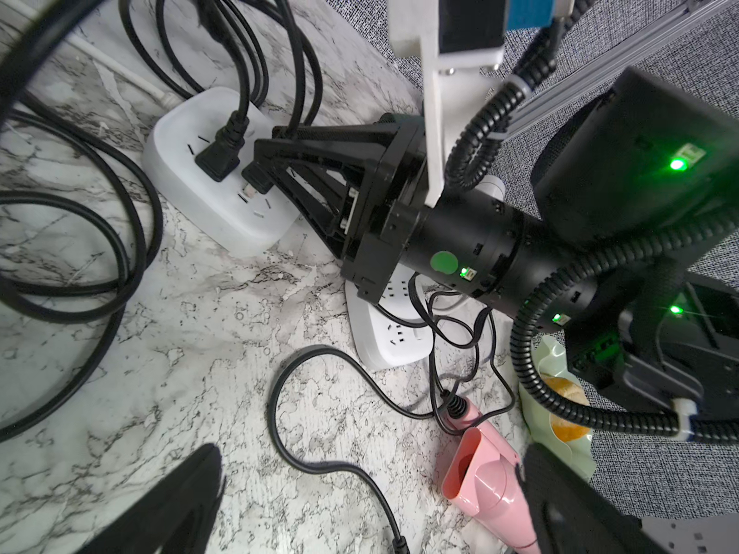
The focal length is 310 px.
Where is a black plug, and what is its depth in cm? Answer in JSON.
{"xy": [216, 160], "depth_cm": 18.8}
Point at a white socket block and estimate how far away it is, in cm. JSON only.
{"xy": [244, 222], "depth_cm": 20.1}
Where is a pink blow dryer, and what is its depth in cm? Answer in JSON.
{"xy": [481, 487], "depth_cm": 29.7}
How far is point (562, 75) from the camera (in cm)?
68.3
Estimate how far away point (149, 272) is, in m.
0.180
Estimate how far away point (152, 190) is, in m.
0.187
